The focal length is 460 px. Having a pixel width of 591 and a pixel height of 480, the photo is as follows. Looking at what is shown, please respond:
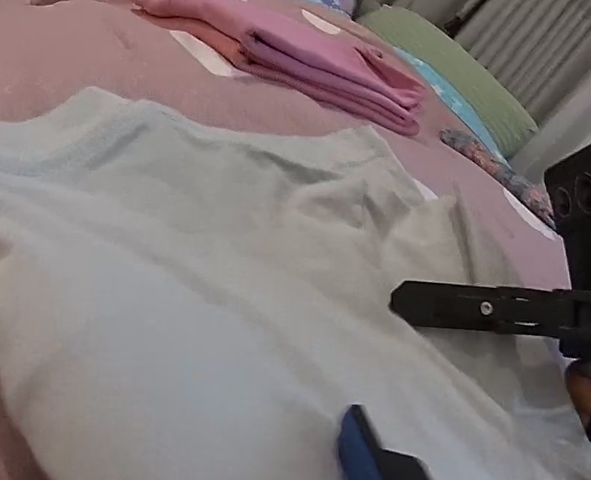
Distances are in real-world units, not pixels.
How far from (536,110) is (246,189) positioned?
1.155 meters

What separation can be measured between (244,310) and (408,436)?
0.067 m

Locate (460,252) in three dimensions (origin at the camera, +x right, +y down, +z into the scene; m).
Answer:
(0.081, 0.005, 0.214)

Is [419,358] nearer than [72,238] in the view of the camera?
No

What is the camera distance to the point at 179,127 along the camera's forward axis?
163 mm

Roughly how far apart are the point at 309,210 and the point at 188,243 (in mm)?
63

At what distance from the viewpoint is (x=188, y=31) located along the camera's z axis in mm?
284

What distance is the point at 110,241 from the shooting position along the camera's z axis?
0.115 meters

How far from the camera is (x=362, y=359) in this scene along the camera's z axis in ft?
0.482

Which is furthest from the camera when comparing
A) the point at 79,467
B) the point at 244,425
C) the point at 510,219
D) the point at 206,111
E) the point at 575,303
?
the point at 510,219

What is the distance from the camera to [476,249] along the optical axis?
21.2 centimetres

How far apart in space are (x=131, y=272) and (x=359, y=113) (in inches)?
10.11

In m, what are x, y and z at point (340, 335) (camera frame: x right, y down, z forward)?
(0.015, 0.032, 0.149)

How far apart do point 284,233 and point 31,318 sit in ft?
0.324

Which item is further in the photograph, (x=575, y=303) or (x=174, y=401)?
(x=575, y=303)

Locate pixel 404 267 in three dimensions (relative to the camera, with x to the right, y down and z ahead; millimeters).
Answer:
(48, 11, 195)

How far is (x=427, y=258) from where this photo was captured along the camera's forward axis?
0.204m

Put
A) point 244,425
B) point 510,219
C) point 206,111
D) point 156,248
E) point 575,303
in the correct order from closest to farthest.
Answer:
point 244,425, point 156,248, point 575,303, point 206,111, point 510,219

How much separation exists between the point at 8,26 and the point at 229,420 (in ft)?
0.712

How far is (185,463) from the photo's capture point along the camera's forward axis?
79 mm

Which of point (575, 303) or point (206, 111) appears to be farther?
point (206, 111)

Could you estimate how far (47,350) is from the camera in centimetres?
8.4

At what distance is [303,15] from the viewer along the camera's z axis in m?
0.681
